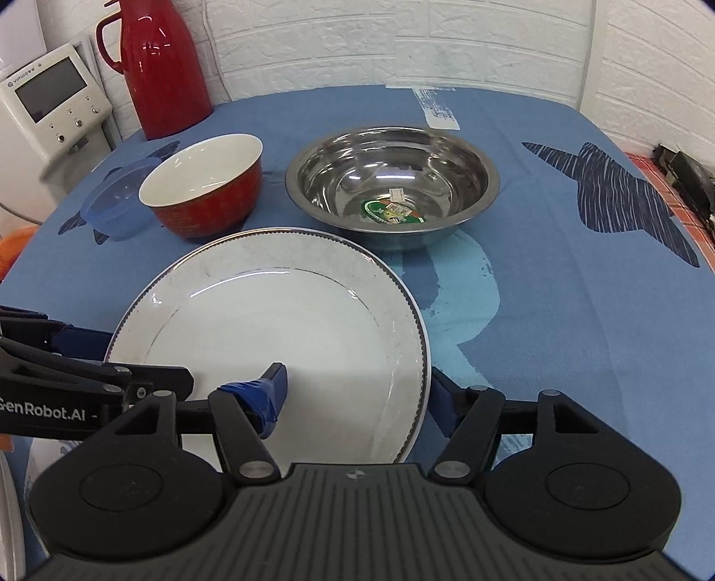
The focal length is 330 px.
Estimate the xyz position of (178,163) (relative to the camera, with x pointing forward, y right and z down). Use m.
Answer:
(0.260, -0.166, -0.118)

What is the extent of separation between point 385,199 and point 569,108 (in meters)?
0.484

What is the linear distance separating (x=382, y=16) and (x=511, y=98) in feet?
0.844

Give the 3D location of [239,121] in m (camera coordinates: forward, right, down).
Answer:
(0.441, -0.181, -0.261)

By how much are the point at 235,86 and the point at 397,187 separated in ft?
1.565

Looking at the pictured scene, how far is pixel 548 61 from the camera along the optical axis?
1.354ft

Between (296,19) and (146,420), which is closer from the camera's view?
(146,420)

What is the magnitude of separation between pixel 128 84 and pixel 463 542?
67.6 cm

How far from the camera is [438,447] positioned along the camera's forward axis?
140 millimetres

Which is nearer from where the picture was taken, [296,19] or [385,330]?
[385,330]

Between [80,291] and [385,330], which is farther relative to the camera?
[80,291]

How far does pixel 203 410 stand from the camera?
3.23 inches

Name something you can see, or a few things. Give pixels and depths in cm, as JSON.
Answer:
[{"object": "blue-clothed table", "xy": [558, 313], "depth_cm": 18.7}, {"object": "white plate", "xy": [277, 331], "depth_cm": 17.0}]

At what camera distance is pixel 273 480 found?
54mm

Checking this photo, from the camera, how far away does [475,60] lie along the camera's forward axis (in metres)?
0.446

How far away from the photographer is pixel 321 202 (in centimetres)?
23.4

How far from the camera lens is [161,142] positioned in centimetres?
44.2

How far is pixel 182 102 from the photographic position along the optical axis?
0.437m
